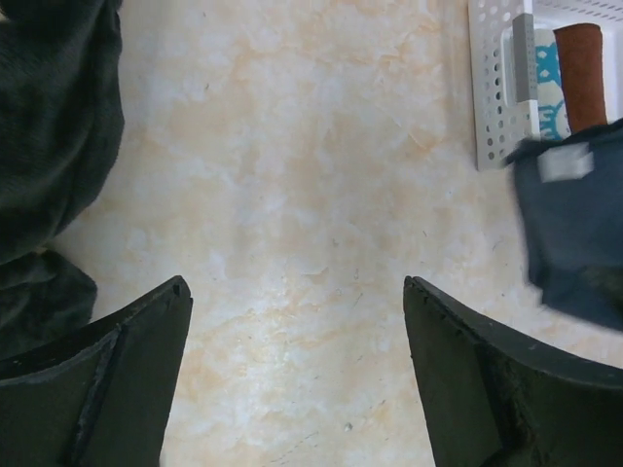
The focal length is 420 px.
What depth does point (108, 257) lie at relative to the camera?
1.029 feet

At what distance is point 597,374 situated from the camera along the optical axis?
0.231 ft

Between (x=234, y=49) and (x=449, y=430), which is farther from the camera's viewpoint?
(x=234, y=49)

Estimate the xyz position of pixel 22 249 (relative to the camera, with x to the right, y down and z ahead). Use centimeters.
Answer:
(-14.3, 0.8, 20.2)

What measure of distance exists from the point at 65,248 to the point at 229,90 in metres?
0.181

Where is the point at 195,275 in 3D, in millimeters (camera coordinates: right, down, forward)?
(-96, 35, 341)

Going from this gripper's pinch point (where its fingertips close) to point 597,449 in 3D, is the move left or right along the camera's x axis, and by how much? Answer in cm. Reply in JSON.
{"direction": "right", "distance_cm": 4.5}

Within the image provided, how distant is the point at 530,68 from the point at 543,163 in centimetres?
17.1

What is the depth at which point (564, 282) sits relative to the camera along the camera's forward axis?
1.093 ft

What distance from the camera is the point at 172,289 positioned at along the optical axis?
0.419 feet

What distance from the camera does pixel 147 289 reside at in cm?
32.5

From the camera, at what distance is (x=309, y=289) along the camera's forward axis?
38.4cm

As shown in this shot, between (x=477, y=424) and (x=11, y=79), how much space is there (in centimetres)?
22.1

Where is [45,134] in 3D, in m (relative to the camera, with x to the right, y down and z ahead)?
(-0.137, -0.051, 0.209)

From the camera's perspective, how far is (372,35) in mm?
416

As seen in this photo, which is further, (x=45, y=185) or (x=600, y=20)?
(x=600, y=20)

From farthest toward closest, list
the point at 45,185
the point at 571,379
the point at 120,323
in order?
the point at 45,185 > the point at 120,323 > the point at 571,379

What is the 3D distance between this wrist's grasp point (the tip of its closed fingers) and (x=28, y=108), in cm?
16.2

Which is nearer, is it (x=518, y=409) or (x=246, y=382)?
(x=518, y=409)

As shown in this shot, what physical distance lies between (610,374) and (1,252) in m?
0.220

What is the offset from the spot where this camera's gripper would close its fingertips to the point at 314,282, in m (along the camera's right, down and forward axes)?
(0.008, 0.026, 0.237)

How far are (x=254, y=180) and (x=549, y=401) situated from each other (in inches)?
12.51

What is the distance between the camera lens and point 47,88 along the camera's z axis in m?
0.205

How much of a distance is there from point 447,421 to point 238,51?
33.8 cm

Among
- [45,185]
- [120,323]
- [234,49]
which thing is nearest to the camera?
[120,323]

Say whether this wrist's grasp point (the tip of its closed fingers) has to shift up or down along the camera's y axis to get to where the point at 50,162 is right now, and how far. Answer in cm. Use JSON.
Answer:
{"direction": "up", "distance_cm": 5.6}

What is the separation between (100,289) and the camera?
1.020 ft
